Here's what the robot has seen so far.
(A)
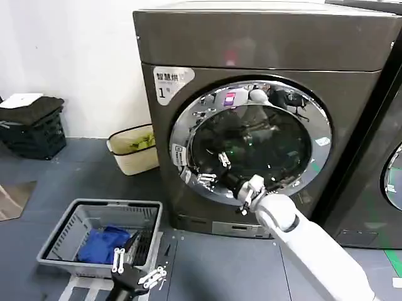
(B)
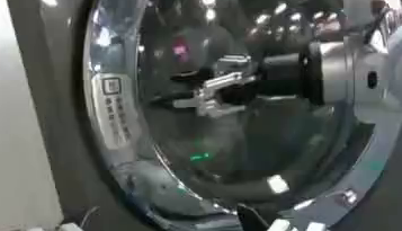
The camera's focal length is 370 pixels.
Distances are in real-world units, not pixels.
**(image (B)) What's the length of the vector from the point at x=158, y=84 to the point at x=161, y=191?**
16.2 cm.

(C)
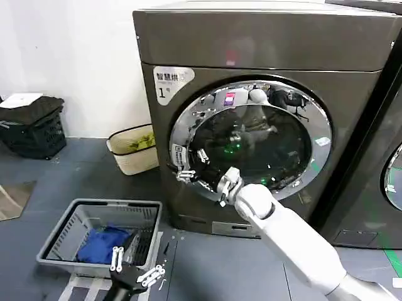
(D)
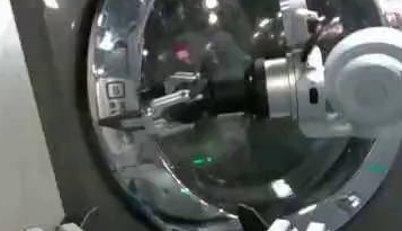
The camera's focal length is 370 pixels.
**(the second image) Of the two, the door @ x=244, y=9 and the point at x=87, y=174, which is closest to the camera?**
The point at x=87, y=174.

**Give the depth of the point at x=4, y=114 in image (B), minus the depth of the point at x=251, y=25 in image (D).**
58.1 cm.

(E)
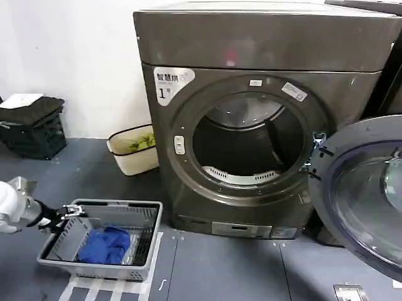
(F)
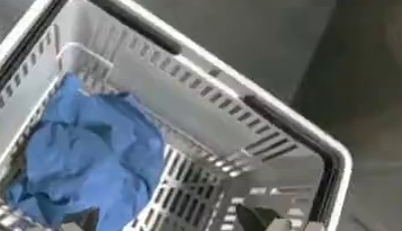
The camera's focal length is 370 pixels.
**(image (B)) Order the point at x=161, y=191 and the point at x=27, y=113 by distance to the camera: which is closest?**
The point at x=161, y=191.

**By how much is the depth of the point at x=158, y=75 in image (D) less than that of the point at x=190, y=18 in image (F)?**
25.7 cm.

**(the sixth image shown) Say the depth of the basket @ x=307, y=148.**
53.1 cm.

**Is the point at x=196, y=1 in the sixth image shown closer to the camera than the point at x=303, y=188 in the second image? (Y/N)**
N.

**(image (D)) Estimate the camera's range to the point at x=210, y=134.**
61.9 cm.

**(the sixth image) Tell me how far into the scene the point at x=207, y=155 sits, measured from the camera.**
67.1 cm.

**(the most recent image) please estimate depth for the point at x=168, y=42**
48.2 cm.

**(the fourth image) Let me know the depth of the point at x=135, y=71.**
49.4 cm.

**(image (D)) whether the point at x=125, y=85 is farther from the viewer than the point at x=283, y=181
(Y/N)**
N.

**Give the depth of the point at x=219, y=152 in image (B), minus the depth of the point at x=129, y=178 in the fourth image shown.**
12.8 cm.

